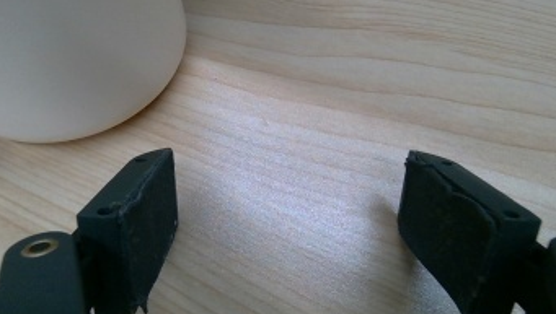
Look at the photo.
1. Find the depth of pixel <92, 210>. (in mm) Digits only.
61
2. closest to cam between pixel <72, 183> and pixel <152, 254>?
pixel <152, 254>
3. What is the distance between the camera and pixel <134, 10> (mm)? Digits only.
95
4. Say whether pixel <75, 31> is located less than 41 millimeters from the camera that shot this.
no
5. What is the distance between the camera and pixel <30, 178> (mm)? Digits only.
108
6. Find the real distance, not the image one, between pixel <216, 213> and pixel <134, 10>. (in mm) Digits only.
62
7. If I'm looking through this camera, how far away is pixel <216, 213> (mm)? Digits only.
106
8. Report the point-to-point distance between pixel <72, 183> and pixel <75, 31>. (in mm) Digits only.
48
